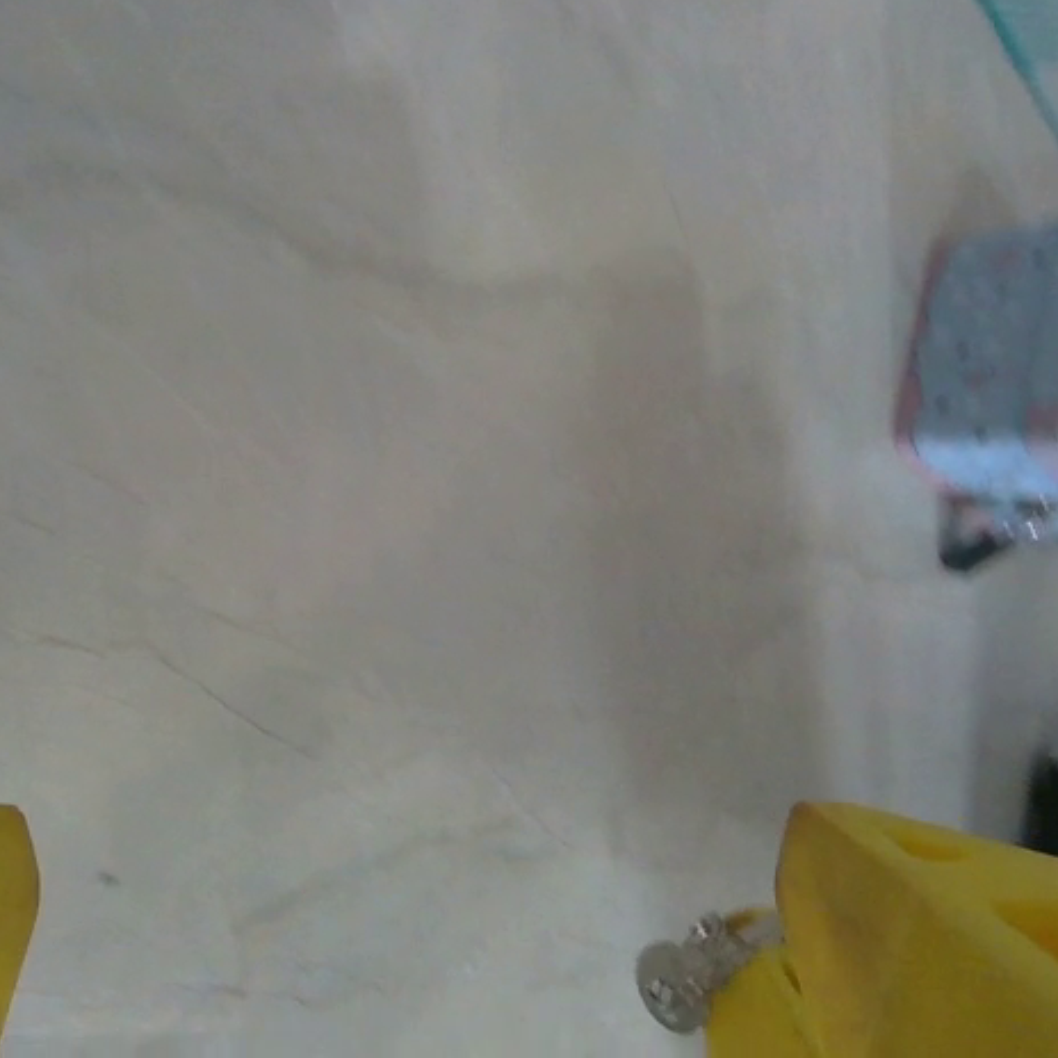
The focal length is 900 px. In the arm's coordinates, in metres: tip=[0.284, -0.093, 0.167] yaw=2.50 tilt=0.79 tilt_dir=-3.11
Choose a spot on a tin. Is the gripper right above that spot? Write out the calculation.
Tin: at (1024, 386)
Spot straight below the gripper: (11, 670)
Error right in the image ~ 0.428 m
Error up in the image ~ 0.095 m
Image right, in the arm's axes = (cos(yaw), sin(yaw)) = (cos(2.50), sin(2.50)) = (-0.801, 0.598)
Image up, in the arm's axes = (-sin(yaw), cos(yaw)) = (-0.598, -0.801)
Move = error right * image right + error up * image up = 0.428 * (-0.801, 0.598) + 0.095 * (-0.598, -0.801) = (-0.400, 0.180) m
Target = tip + move = (0.284, -0.093) + (-0.400, 0.180) = (-0.116, 0.087) m
Length of the move = sqrt((-0.400)**2 + 0.180**2) = 0.439 m
Lined up (within 0.02 m)? 0.439 >= 0.02, so no
